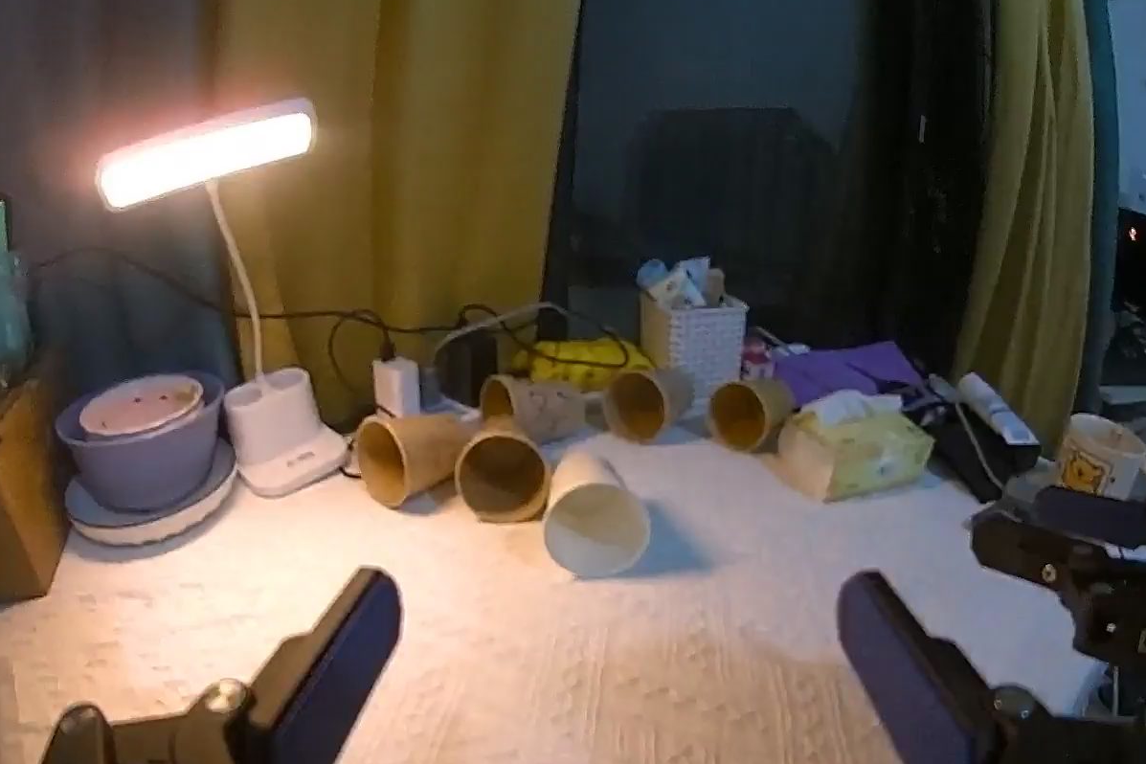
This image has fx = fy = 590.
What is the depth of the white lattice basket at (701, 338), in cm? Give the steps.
Real size ≈ 11.0 cm
Opposite edges: (645, 353), (741, 357)
Size in pixels = √((741 - 645)² + (357 - 353)²) = 96 px
Distance = focal length × real size / size in pixels = 590 × 11.0 / 96 = 67.6 cm
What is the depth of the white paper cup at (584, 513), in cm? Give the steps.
Real size ≈ 6.9 cm
Opposite edges: (548, 507), (649, 525)
Size in pixels = √((649 - 548)² + (525 - 507)²) = 103 px
Distance = focal length × real size / size in pixels = 590 × 6.9 / 103 = 39.5 cm
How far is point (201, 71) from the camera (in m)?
0.318
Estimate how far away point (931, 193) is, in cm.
101.2
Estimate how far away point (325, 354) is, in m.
0.512
